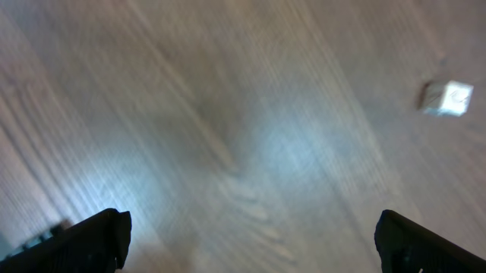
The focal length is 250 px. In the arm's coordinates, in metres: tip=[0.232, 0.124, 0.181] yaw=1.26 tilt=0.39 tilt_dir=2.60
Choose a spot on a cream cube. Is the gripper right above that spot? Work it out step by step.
Cream cube: pixel (448, 97)
Going straight down, the gripper lands at: (227, 153)
Gap right in the picture ≈ 0.242 m
Gap up in the picture ≈ 0.067 m
Picture right, in the arm's axes = (cos(yaw), sin(yaw)) = (cos(1.26), sin(1.26)) = (0.306, 0.952)
Picture up, in the arm's axes = (-sin(yaw), cos(yaw)) = (-0.952, 0.306)
Move = gap right × picture right + gap up × picture up = 0.242 × (0.306, 0.952) + 0.067 × (-0.952, 0.306) = (0.010, 0.251) m
New position = tip + move = (0.232, 0.124) + (0.010, 0.251) = (0.242, 0.375) m
Distance to move = √(0.010² + 0.251²) = 0.251 m
Lined up (within 0.02 m)? 0.251 ≥ 0.02, so no
